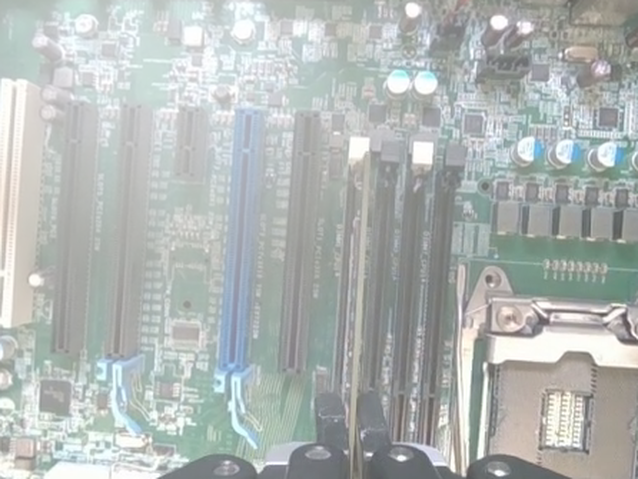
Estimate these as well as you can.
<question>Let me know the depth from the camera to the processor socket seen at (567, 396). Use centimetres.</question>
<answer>19.4 centimeters</answer>
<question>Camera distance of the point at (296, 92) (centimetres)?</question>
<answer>20.2 centimeters</answer>
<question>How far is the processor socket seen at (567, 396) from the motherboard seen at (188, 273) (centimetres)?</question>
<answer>13.9 centimeters</answer>
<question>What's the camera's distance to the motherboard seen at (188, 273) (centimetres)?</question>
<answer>20.2 centimeters</answer>
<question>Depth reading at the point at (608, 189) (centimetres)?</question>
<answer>19.7 centimeters</answer>
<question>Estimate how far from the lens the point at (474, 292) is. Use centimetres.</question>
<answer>19.7 centimeters</answer>
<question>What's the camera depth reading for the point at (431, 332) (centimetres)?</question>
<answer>19.5 centimeters</answer>
